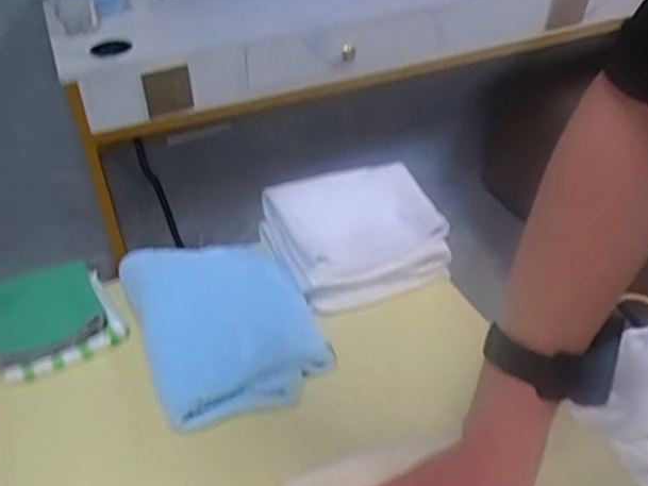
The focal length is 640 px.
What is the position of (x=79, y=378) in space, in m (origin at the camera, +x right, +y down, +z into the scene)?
(-0.246, 0.136, 0.619)

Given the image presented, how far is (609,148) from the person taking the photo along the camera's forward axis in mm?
393

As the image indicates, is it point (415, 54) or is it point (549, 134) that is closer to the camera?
point (415, 54)

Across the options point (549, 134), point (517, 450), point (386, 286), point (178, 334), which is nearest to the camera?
point (517, 450)

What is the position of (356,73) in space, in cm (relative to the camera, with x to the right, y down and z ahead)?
(6.1, -33.1, 128.7)

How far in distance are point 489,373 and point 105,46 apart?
3.269 feet

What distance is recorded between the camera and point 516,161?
2167mm

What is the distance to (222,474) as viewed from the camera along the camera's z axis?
0.67m

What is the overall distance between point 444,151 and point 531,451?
174.1cm

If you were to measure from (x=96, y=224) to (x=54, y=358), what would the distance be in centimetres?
122.1

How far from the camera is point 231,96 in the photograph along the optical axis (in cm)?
123.3

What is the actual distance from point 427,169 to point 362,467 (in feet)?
5.58

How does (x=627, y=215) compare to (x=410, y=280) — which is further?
(x=410, y=280)

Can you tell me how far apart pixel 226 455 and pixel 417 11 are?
95.9 cm

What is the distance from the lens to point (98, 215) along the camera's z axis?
175.5 centimetres

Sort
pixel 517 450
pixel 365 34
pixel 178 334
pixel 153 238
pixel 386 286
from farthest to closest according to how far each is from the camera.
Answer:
pixel 153 238 > pixel 365 34 > pixel 386 286 > pixel 178 334 > pixel 517 450

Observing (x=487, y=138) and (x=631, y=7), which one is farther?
(x=487, y=138)

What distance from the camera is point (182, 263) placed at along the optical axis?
2.287 ft

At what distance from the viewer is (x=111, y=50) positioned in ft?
3.82

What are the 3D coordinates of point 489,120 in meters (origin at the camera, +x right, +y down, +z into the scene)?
(0.519, -0.387, 2.135)

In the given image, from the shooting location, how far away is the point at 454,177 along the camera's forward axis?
84.13 inches

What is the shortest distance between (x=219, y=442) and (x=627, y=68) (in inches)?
19.68

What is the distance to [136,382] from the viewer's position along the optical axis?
64.3 centimetres
